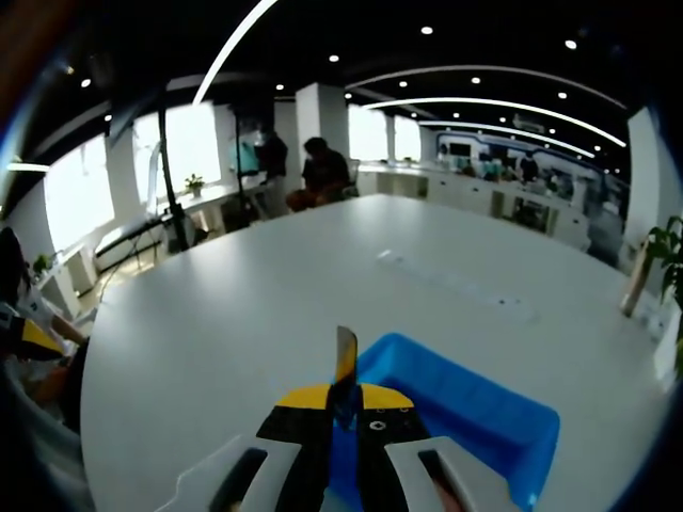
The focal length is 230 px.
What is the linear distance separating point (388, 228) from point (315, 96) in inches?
137.96

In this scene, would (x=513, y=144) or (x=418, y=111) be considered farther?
(x=418, y=111)

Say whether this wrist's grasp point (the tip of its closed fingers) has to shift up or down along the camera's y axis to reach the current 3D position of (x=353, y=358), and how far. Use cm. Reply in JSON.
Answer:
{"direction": "up", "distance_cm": 2.7}

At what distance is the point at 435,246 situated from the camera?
0.47 metres

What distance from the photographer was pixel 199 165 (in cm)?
297.5

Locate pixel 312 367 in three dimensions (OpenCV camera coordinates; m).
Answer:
(-0.033, 0.097, 0.214)

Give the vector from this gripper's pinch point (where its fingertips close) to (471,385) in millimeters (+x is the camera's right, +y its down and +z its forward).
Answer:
(89, 22, 7)

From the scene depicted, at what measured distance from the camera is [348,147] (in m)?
3.52

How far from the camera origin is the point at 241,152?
1475mm

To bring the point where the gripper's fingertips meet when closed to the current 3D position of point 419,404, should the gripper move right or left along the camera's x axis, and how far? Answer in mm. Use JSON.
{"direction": "right", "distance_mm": 61}

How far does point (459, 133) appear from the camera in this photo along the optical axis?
13.715 feet

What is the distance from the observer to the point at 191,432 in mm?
131

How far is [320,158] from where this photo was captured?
1978mm

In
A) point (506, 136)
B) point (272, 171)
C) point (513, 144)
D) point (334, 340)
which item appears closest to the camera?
point (334, 340)

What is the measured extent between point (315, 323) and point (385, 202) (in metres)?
0.71

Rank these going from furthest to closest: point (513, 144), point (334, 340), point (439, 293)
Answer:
point (513, 144) > point (439, 293) > point (334, 340)

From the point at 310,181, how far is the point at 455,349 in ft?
7.13

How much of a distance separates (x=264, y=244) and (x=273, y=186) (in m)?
1.85

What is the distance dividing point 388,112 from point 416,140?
1.00 m

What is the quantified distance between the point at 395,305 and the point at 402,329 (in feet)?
0.15

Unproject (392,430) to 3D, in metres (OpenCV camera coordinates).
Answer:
(0.016, 0.053, 0.061)

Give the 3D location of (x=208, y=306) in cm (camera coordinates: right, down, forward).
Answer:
(-21.2, 5.5, 30.4)

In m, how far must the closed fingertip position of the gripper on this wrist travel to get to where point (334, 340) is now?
0.12

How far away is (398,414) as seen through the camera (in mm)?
71

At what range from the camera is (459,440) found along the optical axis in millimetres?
128

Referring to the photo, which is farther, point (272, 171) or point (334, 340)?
point (272, 171)
